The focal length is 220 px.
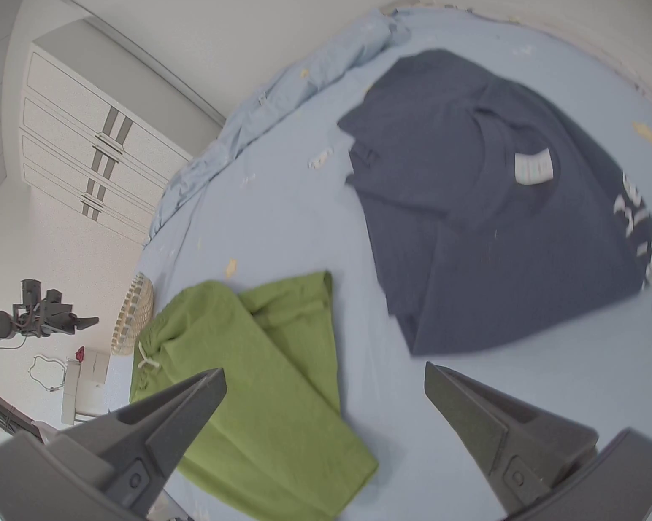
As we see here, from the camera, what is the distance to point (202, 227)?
53.8 centimetres

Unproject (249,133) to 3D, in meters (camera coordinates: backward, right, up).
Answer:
(-0.609, -0.239, 0.402)

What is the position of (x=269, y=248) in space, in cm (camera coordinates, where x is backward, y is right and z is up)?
(-31.5, -8.4, 1.7)

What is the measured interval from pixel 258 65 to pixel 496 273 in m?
1.77

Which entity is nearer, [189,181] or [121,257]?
[189,181]

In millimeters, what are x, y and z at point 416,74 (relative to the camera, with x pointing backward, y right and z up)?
(-280, 151, 306)

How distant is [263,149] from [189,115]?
1315 mm

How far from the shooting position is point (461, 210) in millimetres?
163

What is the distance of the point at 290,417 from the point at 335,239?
0.19 m

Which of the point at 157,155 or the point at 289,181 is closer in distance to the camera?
the point at 289,181

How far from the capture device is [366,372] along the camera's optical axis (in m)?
0.17

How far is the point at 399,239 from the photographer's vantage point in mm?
195

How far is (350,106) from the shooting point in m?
0.37

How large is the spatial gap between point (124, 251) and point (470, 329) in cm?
295.9

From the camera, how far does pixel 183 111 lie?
3.915 feet

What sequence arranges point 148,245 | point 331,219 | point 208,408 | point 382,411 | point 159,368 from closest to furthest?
point 208,408 → point 382,411 → point 331,219 → point 159,368 → point 148,245

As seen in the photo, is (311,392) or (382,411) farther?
(311,392)

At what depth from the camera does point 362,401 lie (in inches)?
6.18

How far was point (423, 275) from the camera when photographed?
16.6cm

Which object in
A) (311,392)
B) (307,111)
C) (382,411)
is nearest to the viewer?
(382,411)

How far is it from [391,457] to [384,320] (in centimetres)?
10.9

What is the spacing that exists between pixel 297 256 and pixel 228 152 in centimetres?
59.6

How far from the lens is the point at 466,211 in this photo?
0.522 ft
